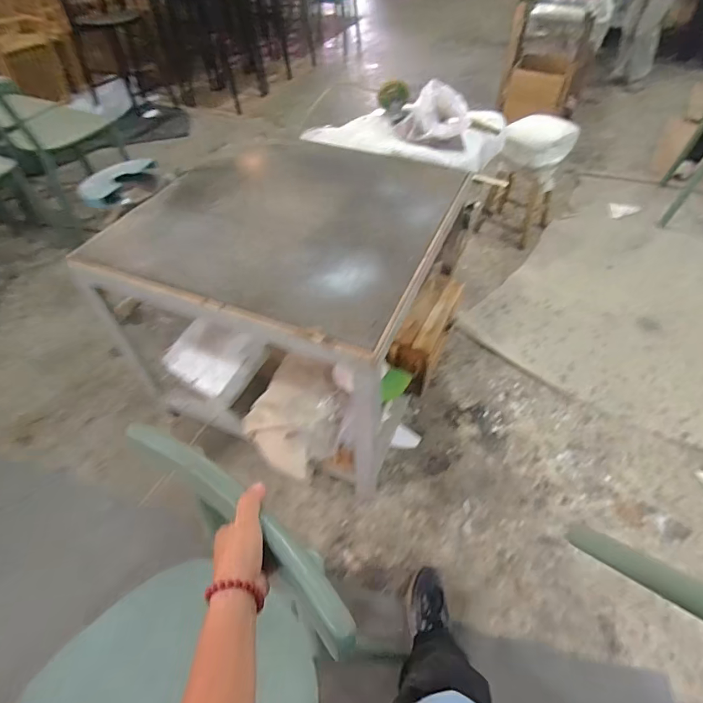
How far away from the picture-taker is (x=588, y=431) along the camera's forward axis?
155.9 centimetres

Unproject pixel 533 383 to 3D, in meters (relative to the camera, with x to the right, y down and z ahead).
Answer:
(0.708, 0.126, 1.661)

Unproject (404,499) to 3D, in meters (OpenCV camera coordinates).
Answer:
(0.171, 0.474, 1.370)

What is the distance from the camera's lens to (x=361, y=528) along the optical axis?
1.31m

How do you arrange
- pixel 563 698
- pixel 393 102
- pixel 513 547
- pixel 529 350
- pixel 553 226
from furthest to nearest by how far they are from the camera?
pixel 553 226, pixel 529 350, pixel 393 102, pixel 513 547, pixel 563 698

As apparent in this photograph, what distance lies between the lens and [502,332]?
1801mm

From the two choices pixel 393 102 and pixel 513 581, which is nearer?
pixel 513 581

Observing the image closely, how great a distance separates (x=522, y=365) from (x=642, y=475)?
20.91 inches

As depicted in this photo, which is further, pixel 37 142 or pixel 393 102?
pixel 37 142

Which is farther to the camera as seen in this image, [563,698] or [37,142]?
[37,142]

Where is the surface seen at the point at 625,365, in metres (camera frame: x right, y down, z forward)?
(1.096, 0.054, 1.709)

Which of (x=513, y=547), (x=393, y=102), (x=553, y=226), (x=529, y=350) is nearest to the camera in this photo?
(x=513, y=547)

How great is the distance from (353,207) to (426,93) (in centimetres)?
50.8

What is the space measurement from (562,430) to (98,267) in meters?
1.52

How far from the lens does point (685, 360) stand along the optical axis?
1.63m

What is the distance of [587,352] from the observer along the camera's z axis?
174.3 centimetres

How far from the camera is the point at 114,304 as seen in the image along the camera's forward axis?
1236 millimetres

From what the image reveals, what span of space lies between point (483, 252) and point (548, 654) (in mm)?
1782

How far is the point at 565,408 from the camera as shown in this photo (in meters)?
1.58

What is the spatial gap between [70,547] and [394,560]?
1011mm

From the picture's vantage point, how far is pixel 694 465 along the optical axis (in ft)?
4.68

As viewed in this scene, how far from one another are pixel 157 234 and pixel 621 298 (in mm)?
1904

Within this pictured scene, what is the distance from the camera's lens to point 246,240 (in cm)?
107.2
